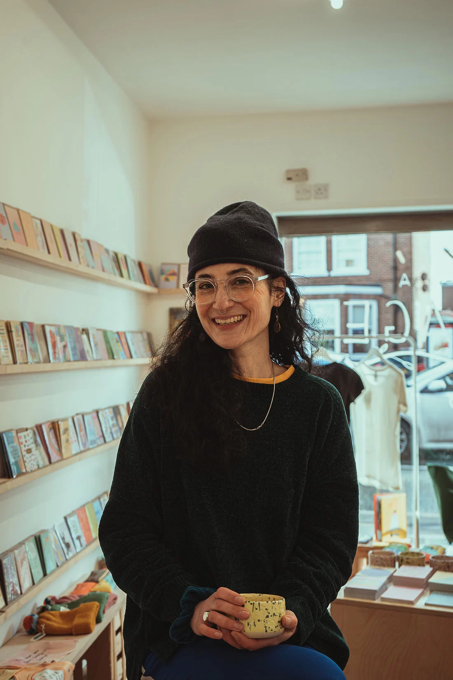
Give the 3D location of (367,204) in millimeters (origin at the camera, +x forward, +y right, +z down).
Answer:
(4062, 944, -908)

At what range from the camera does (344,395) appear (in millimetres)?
3289

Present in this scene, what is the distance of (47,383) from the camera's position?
2.74 m

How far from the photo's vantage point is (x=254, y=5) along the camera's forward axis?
9.27 feet

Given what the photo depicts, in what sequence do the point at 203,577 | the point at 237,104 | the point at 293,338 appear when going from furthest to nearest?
the point at 237,104, the point at 293,338, the point at 203,577

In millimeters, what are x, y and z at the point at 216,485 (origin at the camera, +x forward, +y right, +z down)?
(1306, -21, 313)

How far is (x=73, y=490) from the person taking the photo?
3041 millimetres

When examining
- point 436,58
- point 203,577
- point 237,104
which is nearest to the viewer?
point 203,577

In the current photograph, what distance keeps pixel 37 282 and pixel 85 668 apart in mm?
1855

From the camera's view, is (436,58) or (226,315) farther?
(436,58)

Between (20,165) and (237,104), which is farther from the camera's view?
(237,104)

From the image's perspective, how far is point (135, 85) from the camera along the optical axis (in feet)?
12.2

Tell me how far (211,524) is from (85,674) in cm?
205

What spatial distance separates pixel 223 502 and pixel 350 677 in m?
1.33

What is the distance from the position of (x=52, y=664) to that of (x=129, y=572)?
109 centimetres

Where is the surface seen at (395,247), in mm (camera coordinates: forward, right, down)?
(4273, 1190, -651)

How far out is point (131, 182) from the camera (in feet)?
13.1

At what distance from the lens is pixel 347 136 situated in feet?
13.4

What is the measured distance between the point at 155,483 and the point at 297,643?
43 cm

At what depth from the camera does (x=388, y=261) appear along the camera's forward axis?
4277 millimetres

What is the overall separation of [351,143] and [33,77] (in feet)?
7.24

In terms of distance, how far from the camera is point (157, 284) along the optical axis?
4297 millimetres
